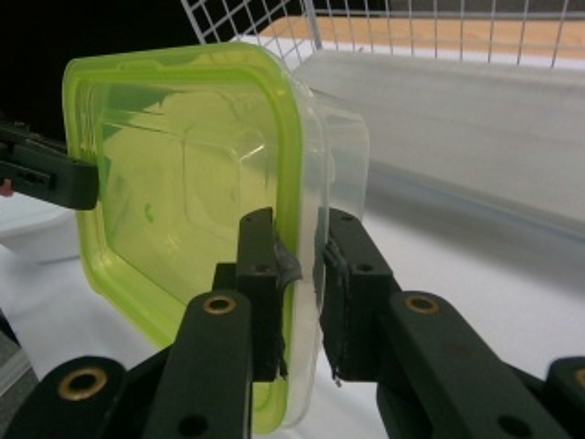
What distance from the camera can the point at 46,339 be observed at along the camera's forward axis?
0.333m

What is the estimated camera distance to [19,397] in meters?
1.120

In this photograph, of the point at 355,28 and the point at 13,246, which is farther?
the point at 355,28

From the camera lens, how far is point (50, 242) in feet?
1.217

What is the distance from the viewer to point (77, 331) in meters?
0.329

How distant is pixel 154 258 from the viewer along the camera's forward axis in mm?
189

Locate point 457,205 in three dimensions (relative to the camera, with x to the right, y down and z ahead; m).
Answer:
(0.123, -0.010, 0.307)

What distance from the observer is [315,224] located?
92 millimetres

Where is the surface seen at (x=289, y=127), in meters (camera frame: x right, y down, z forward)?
(-0.001, -0.021, 0.090)

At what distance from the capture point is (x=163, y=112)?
0.537ft

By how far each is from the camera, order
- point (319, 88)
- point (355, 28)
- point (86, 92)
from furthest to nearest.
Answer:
point (355, 28)
point (319, 88)
point (86, 92)

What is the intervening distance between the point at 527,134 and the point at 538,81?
67 millimetres

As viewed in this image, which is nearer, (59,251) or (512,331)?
(512,331)

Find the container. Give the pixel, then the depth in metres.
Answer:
[178,172], 0.170 metres

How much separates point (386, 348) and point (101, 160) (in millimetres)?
164

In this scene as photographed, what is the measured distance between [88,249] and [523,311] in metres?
0.248

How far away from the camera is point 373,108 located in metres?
0.390

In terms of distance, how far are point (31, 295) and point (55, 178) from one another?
0.260 m
